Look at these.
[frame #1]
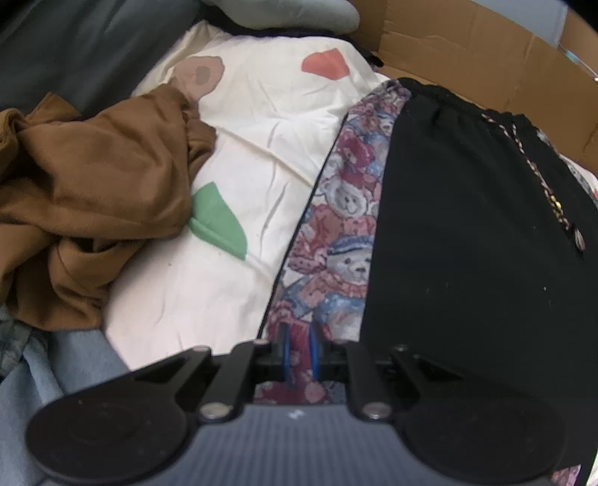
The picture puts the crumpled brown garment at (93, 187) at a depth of 0.13 m.
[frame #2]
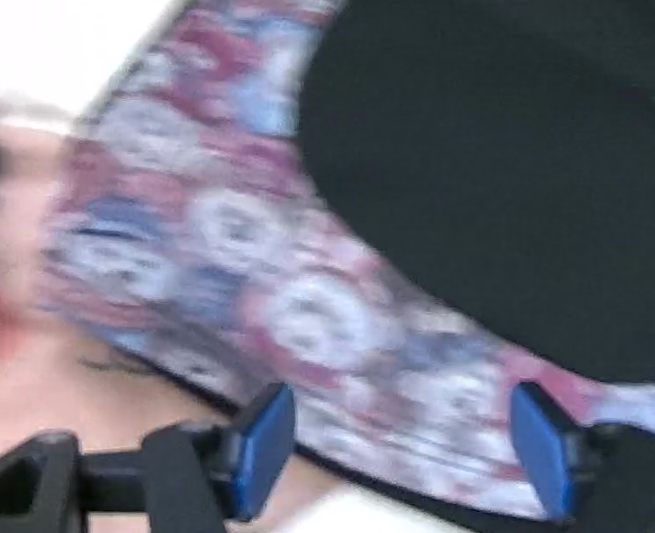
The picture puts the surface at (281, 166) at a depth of 0.25 m.
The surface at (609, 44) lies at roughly 0.30 m from the camera.
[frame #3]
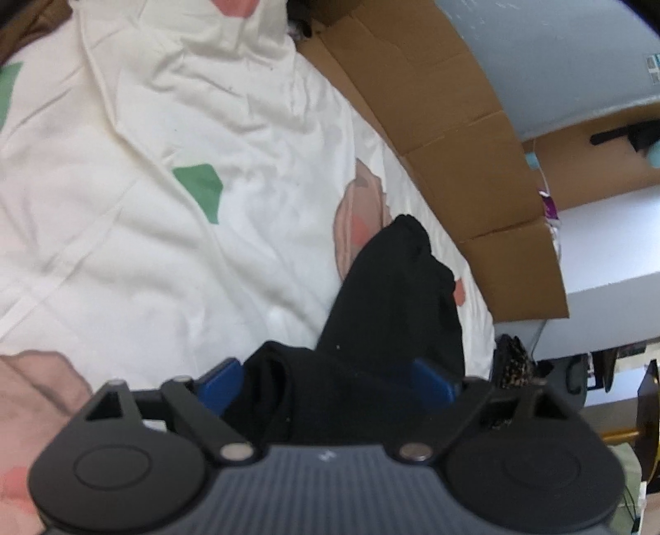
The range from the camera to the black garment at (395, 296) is 0.30 m.
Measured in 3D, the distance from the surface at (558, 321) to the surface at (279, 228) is 0.61 m.
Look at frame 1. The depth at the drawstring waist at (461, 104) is 0.27 m.
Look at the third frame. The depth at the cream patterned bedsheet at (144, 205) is 0.16 m.
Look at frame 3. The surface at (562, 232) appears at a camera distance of 0.58 m.
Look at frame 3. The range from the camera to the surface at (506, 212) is 0.46 m.
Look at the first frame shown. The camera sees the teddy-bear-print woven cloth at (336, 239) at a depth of 0.18 m.
